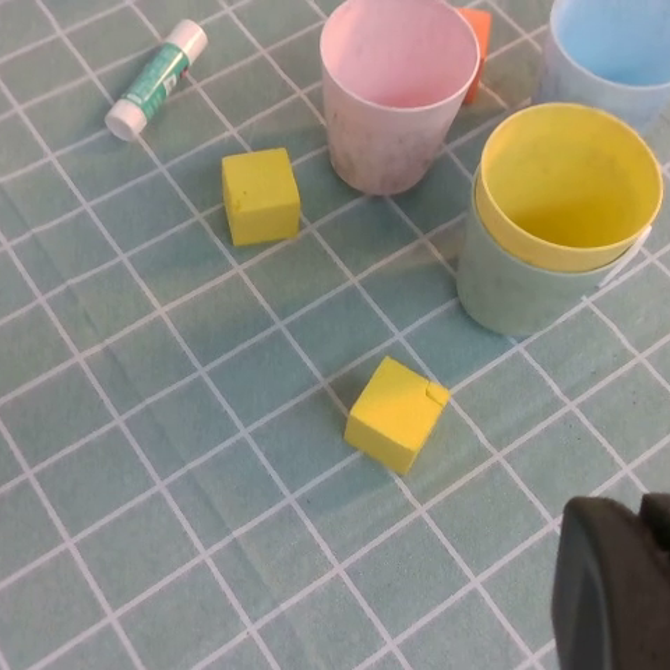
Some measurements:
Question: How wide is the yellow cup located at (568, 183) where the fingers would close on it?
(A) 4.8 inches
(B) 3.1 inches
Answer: B

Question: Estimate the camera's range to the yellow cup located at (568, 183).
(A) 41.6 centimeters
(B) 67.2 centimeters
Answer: A

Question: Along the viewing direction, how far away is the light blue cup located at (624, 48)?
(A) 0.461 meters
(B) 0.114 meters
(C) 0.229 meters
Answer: A

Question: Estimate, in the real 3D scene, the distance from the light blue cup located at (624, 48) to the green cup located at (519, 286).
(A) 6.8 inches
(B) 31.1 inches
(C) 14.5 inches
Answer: A

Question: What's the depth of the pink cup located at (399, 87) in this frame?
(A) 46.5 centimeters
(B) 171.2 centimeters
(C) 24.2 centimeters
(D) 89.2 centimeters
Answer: A

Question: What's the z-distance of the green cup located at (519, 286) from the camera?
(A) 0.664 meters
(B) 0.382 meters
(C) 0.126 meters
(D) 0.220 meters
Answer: B

